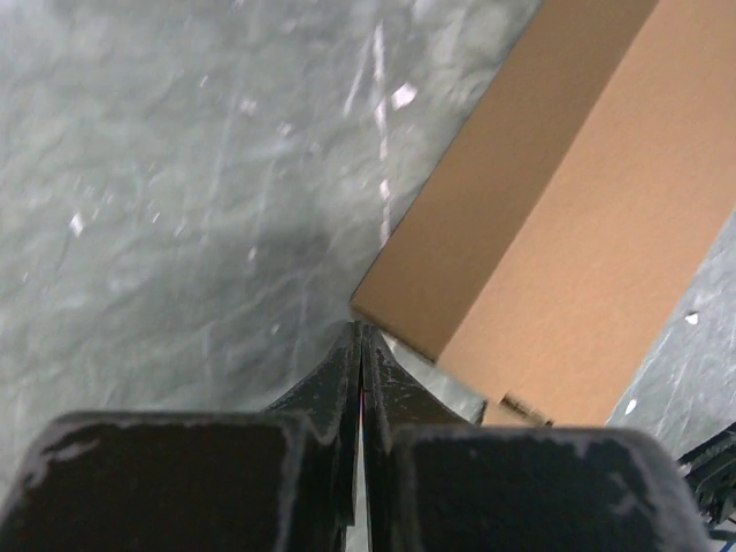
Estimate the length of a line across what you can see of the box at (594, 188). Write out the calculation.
Real size ≈ 10.2 cm
Edges: (474, 111), (701, 258)
Size in pixels = √((701 - 474)² + (258 - 111)²) = 270 px
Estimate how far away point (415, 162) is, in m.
0.159
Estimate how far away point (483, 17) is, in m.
0.158
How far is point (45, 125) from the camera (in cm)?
10.8
